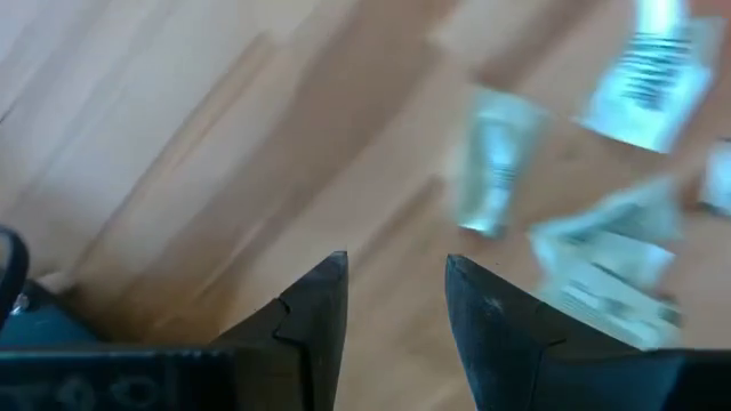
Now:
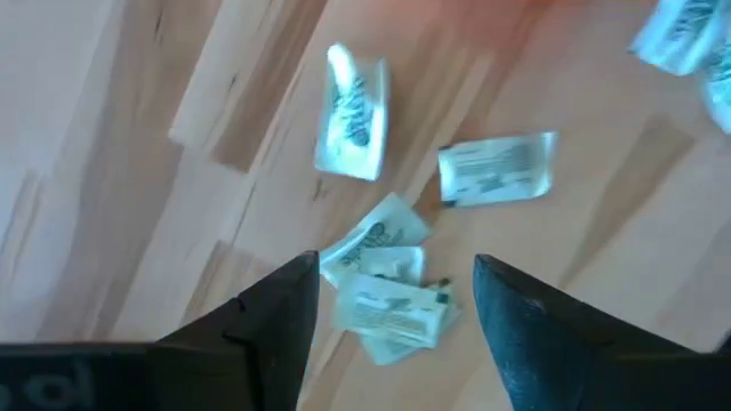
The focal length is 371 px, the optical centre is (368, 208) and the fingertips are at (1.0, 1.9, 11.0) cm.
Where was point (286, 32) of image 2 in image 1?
out of view
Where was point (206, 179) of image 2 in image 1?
[453, 99]
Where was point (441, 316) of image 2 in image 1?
[665, 339]
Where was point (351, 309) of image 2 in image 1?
[559, 298]
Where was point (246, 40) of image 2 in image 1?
out of view
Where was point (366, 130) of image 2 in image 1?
[662, 95]
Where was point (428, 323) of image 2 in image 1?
[646, 341]
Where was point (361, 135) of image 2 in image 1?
[653, 98]
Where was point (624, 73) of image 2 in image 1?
out of view
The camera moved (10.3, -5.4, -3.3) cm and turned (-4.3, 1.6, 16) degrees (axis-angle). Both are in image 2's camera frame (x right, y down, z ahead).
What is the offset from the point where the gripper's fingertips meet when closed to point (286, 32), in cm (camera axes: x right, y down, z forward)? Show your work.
In image 1: out of view, so can't triangulate
Depth ≈ 18.1 cm
Right of the camera = (x − centre x) × depth / focal length = (286 − 368) × 18.1 / 371 = -4.0 cm
Down from the camera = (y − centre y) × depth / focal length = (32 − 208) × 18.1 / 371 = -8.6 cm
Offset = (right, down, depth) − fingertips = (-4.0, -8.6, 18.1) − (1.0, 1.9, 11.0) = (-5.0, -10.5, 7.1) cm
Between the fingers? no
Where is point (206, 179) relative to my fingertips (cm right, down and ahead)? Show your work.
In image 1: (453, 99)
Lens distortion: small
Corrected for the turn = (453, 99) rotated by (4.3, -1.6, -16) degrees = (407, 51)
Shift in x = 407 − 206 = 201 px
Pixels from centre = 407 − 368 = 39 px
Depth = (focal length × move right − pixels from centre × move ahead) / shift = (371 × 10.3 − 39 × (-3.3)) / 201 = (3821.3 − (-128.7)) / 201 = 3950 / 201 = 19.7 cm
Right of the camera = (x − centre x) × depth / focal length = (206 − 368) × 19.7 / 371 = -8.6 cm
Down from the camera = (y − centre y) × depth / focal length = (179 − 208) × 19.7 / 371 = -1.5 cm
Offset = (right, down, depth) − fingertips = (-8.6, -1.5, 19.7) − (1.0, 1.9, 11.0) = (-9.6, -3.4, 8.7) cm
Between the fingers? no
